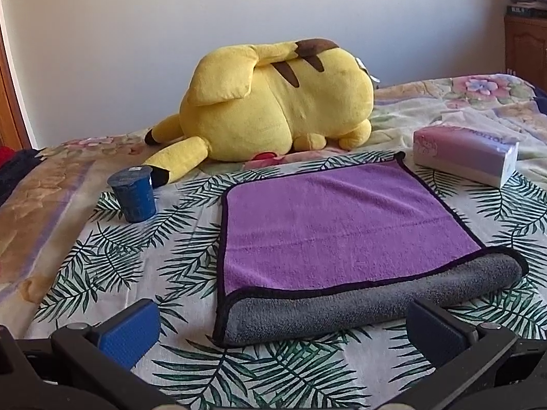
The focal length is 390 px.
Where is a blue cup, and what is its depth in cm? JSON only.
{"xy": [134, 192], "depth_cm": 48.1}
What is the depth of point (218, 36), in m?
1.49
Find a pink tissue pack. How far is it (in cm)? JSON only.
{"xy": [464, 155], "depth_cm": 49.6}
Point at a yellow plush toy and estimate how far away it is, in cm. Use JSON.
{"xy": [276, 104], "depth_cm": 67.0}
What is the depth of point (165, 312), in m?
0.33
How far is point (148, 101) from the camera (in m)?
1.59
